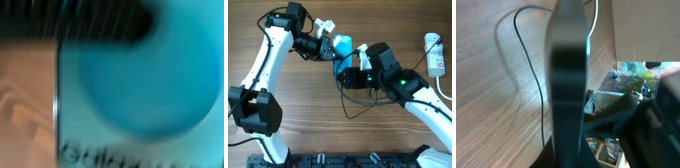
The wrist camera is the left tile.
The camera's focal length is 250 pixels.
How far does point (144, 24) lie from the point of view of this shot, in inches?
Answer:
Somewhere near 3.2 in.
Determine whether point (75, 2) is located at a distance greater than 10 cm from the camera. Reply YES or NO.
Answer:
NO
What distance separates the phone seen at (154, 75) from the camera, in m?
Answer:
I'd say 0.083 m.
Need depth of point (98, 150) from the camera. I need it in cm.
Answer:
It's about 9.5 cm away.
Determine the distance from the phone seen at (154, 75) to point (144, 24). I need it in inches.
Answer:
They're about 0.7 in apart.
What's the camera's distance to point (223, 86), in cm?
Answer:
Close to 7.3 cm.
